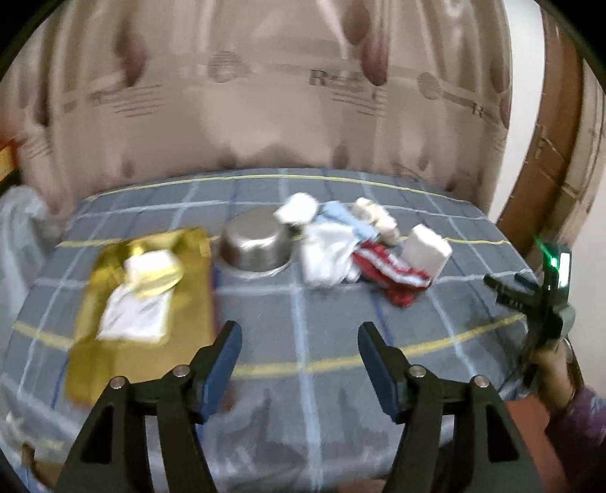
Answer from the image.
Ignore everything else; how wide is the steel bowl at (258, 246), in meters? Approximately 0.11 meters.
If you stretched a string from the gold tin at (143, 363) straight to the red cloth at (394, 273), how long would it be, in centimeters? Just about 32 centimeters.
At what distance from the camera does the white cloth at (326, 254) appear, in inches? Roughly 11 inches.
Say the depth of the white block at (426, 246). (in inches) Looks like 12 inches.
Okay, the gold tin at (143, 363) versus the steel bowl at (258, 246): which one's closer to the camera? The gold tin is closer to the camera.
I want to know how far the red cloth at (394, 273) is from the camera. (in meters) About 0.28 meters.
